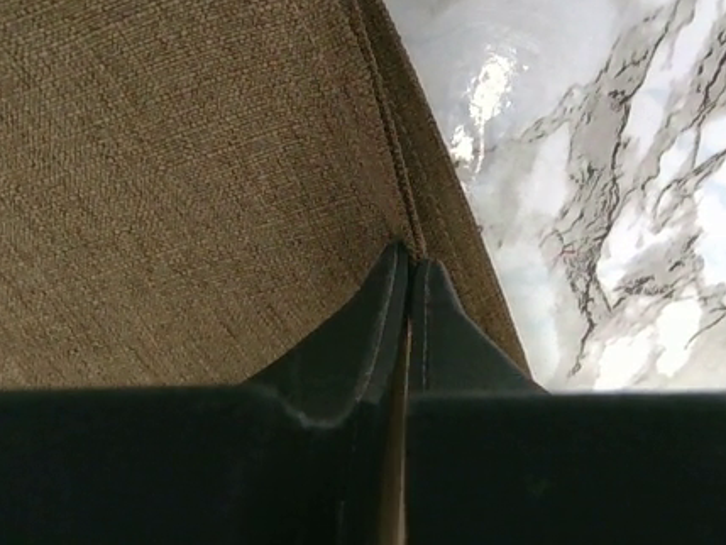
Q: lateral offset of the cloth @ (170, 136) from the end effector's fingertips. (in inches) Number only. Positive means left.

2.0

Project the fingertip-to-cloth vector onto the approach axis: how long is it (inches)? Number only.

0.5

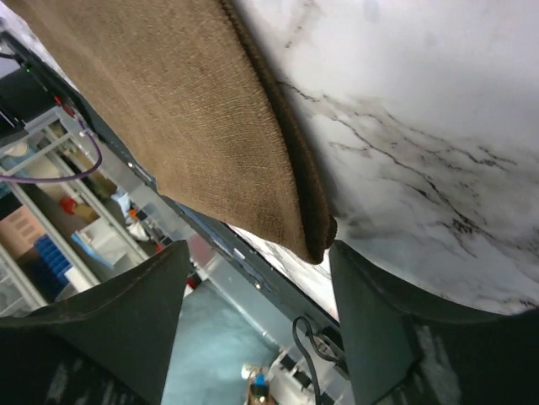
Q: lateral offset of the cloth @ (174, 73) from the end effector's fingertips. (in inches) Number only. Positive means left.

1.4

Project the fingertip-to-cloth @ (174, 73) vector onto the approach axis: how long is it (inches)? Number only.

2.1

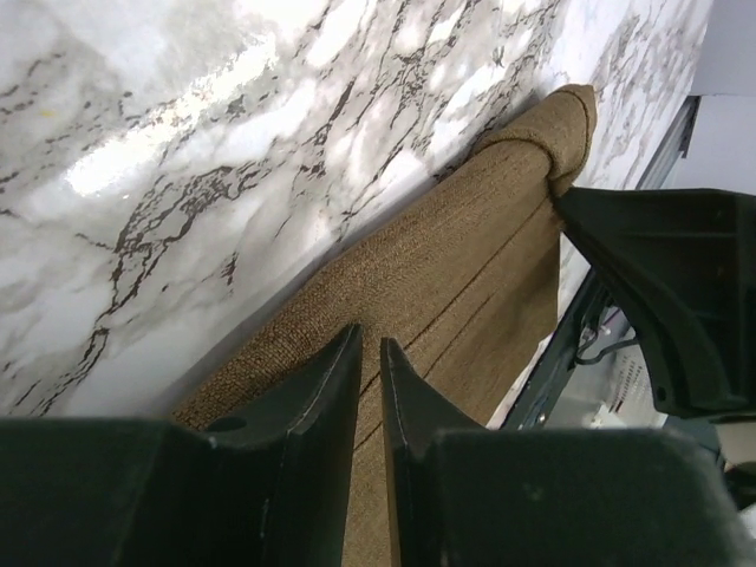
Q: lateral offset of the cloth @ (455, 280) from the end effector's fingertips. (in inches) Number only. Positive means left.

-1.4

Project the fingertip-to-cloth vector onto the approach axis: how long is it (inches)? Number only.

1.6

